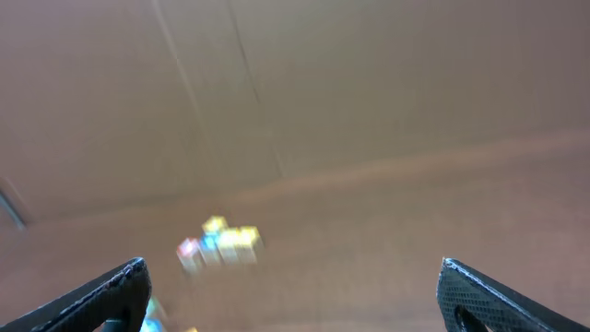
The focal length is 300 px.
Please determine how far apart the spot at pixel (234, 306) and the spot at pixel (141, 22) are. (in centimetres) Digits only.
54.7
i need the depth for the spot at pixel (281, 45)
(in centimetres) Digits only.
55.8
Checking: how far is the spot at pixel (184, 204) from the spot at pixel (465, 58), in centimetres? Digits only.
64.0
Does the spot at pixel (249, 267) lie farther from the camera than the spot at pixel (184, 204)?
No
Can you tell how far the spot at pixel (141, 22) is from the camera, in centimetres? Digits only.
57.9
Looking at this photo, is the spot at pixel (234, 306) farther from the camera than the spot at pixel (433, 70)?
No
